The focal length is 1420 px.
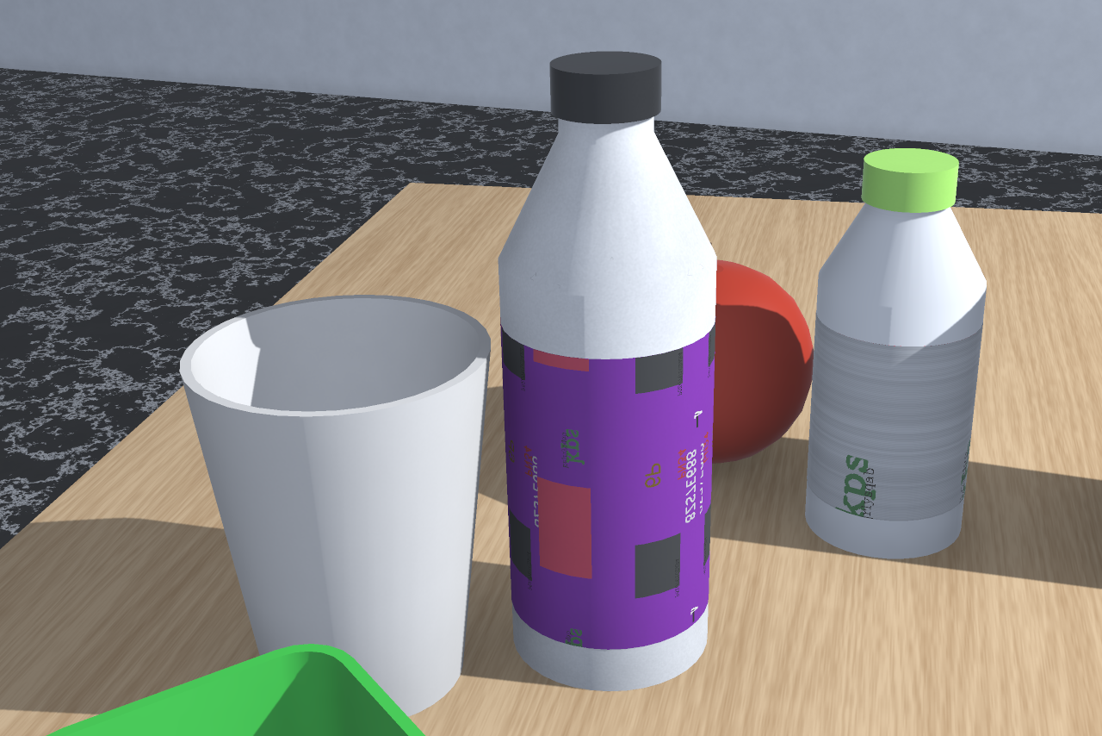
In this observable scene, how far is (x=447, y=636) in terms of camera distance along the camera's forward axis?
415 mm

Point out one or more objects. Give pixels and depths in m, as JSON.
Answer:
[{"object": "cup", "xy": [351, 482], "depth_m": 0.369}]

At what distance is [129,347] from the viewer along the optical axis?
8.390ft

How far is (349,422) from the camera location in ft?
1.18

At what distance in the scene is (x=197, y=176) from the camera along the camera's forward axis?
3.58m

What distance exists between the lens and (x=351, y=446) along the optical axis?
0.36 meters

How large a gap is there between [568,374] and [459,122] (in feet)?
12.16

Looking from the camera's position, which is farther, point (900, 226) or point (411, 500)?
point (900, 226)

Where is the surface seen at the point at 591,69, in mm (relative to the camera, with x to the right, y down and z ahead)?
(11, -78, 373)

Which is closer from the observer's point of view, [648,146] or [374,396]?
[648,146]

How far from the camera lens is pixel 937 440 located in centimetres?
47.3

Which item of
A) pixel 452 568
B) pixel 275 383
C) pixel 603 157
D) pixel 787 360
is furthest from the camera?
pixel 787 360

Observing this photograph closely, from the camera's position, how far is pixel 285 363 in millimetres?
433

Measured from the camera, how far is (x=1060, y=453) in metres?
0.56

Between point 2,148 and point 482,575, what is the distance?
3751mm

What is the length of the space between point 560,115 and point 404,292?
1.218 ft

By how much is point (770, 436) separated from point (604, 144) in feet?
0.63

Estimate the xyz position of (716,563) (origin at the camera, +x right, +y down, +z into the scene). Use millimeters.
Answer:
(57, 67, 490)
